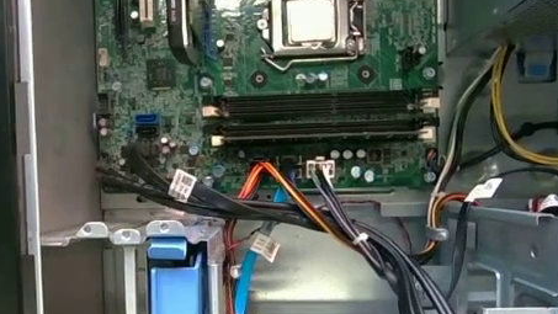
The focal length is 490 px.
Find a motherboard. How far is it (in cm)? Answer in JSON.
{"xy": [267, 32], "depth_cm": 34.8}
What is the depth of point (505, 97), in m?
0.345
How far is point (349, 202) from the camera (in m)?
0.350
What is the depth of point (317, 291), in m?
0.372
